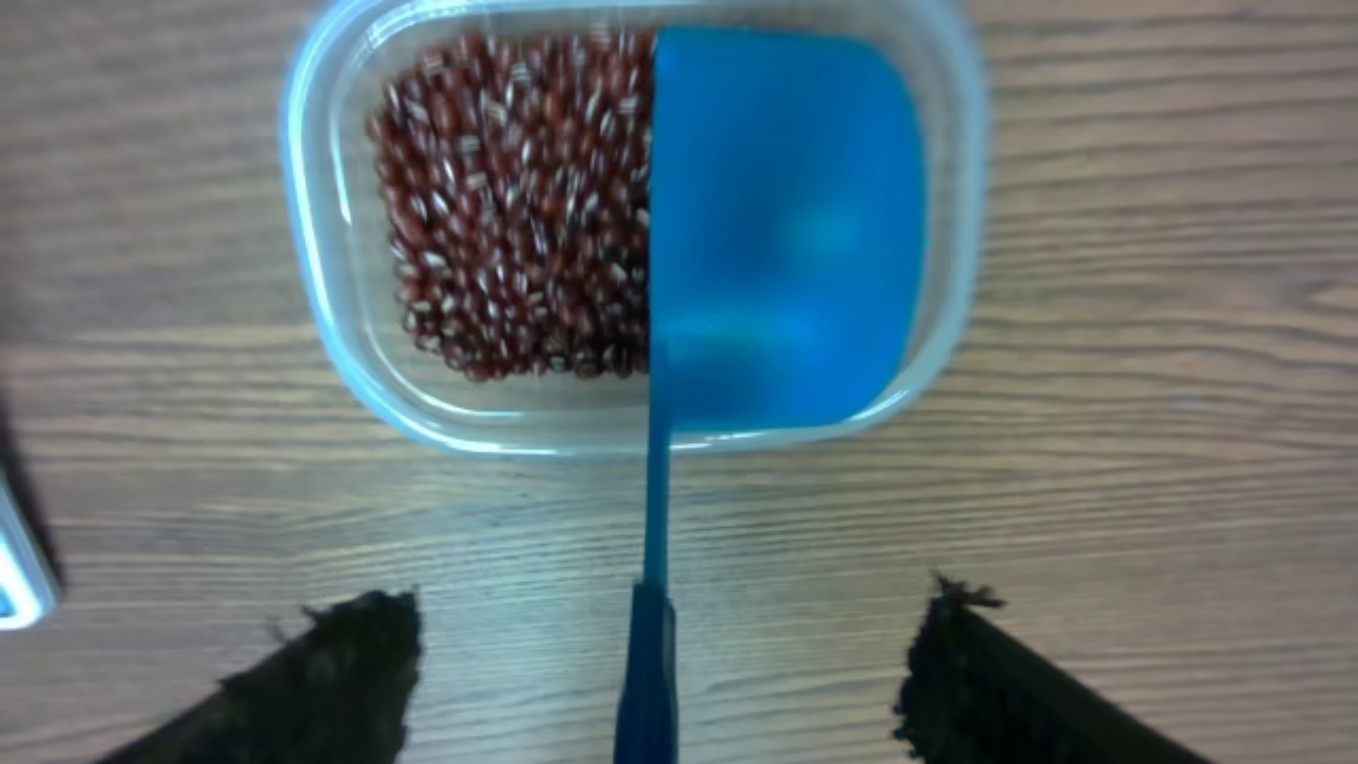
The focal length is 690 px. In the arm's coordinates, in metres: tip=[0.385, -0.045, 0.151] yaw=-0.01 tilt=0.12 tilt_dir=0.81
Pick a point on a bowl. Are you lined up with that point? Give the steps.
Bowl: pixel (554, 414)
Where the gripper would land: (644, 370)
Error right in the picture: about -0.025 m
Error up in the picture: about -0.007 m
Picture right, in the arm's axes = (cos(yaw), sin(yaw)) = (cos(-0.01), sin(-0.01)) = (1.000, -0.010)
Picture up, in the arm's axes = (-sin(yaw), cos(yaw)) = (0.010, 1.000)
Move = error right * picture right + error up * picture up = -0.025 * (1.000, -0.010) + (-0.007) * (0.010, 1.000) = (-0.025, -0.007) m
New position = tip + move = (0.385, -0.045) + (-0.025, -0.007) = (0.360, -0.052) m
Length of the move = sqrt((-0.025)^2 + (-0.007)^2) = 0.026 m
Lined up (within 0.02 m)? 0.026 >= 0.02, so no
